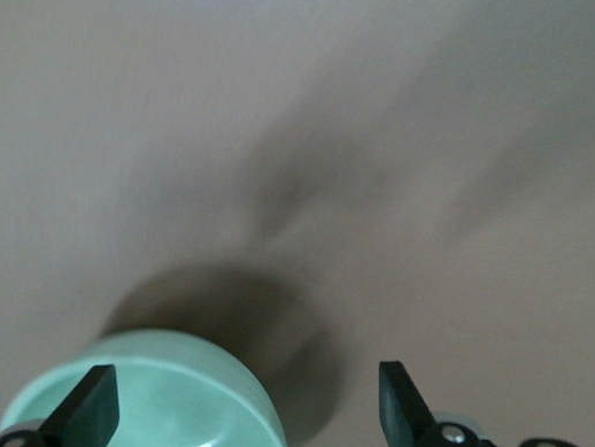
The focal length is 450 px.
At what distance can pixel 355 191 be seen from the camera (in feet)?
0.690

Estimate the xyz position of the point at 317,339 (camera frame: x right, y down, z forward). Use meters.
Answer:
(0.010, 0.061, 0.237)

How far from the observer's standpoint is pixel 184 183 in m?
0.209

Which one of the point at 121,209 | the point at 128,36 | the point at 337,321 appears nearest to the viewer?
the point at 128,36

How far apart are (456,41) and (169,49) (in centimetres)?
12.4

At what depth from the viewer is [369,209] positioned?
21.3 cm

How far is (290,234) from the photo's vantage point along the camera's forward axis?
0.218 meters

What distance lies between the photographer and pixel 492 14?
0.184 metres

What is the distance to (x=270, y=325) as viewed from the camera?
234 millimetres

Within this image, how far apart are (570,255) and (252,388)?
0.543 ft

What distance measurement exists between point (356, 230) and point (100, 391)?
130 mm

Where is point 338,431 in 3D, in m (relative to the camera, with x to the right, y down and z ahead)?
(0.023, 0.118, 0.258)

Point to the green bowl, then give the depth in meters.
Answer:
(157, 417), 0.240 meters

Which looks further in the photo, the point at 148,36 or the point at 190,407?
the point at 190,407

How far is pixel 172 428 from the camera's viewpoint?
242 millimetres

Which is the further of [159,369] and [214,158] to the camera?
[159,369]

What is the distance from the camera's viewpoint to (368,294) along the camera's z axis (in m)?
0.229
